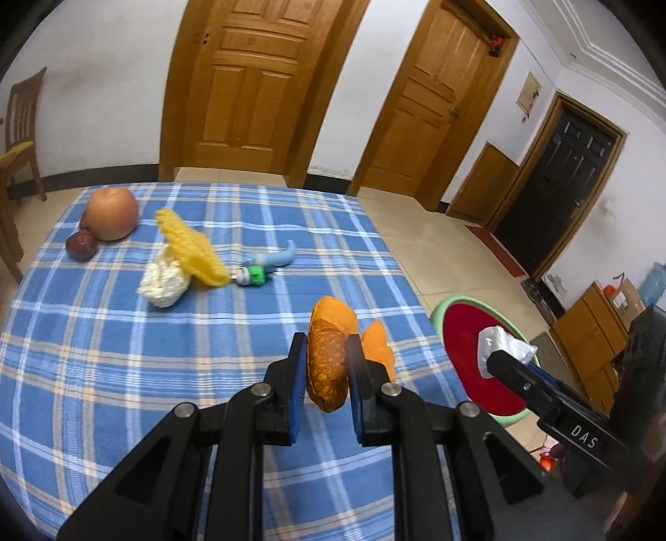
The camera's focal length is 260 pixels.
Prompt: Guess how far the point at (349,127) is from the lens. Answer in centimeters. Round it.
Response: 144 centimeters

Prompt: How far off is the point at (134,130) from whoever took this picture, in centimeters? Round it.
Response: 96 centimeters

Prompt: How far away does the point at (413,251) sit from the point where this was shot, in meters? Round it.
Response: 1.56 meters

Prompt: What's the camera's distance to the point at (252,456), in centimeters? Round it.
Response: 5 centimeters

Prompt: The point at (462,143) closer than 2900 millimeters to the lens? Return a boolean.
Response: true

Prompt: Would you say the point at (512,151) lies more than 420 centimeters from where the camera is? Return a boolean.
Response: false

